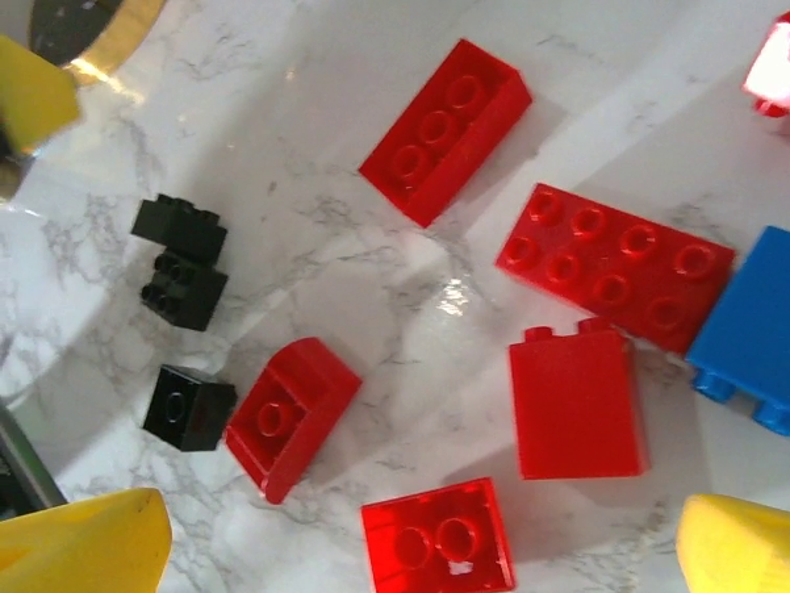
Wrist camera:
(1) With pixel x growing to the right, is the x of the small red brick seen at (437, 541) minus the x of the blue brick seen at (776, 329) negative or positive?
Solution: negative
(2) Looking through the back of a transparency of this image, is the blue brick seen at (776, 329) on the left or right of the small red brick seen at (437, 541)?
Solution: left
